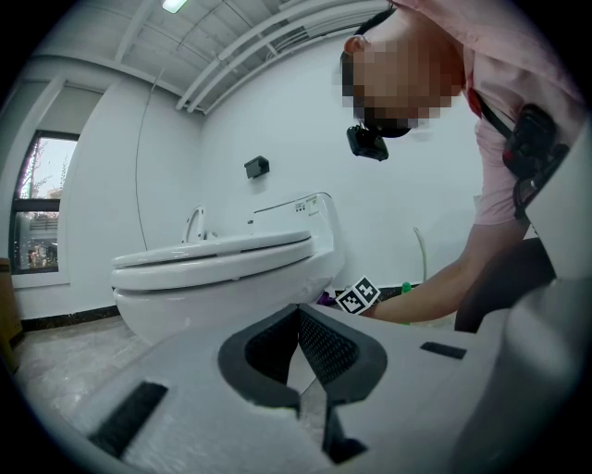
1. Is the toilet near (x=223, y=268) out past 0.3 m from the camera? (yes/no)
No.
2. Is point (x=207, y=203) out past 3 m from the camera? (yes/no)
No.
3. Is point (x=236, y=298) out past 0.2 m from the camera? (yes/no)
No.
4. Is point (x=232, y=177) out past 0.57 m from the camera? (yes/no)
Yes.
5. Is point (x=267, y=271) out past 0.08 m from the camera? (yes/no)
Yes.
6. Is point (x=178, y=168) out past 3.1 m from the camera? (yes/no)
No.
